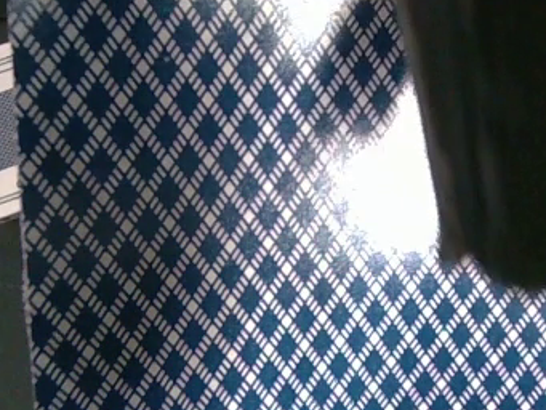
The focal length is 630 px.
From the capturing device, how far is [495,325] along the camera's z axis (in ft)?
0.245

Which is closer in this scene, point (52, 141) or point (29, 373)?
point (52, 141)

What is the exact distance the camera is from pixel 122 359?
69mm

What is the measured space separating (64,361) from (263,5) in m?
0.042

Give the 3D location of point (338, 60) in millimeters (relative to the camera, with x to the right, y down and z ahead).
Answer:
(7, -16, 67)

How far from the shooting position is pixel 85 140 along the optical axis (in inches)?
2.54

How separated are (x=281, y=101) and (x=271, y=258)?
1.7 cm

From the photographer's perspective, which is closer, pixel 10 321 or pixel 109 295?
pixel 109 295

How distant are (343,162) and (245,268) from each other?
0.016 metres

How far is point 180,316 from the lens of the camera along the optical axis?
70 millimetres

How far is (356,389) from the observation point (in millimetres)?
74

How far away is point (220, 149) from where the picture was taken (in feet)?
0.220

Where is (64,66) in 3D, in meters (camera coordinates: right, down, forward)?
(-0.020, -0.014, 0.063)

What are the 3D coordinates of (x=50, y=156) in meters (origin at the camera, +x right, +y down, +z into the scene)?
(-0.022, -0.005, 0.064)

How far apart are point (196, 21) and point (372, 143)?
0.023 meters

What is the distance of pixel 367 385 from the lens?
74 mm

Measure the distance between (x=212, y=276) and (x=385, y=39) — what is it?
0.032 meters

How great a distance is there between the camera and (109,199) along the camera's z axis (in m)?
0.066

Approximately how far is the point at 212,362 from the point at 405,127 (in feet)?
0.112

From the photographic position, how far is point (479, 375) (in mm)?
75
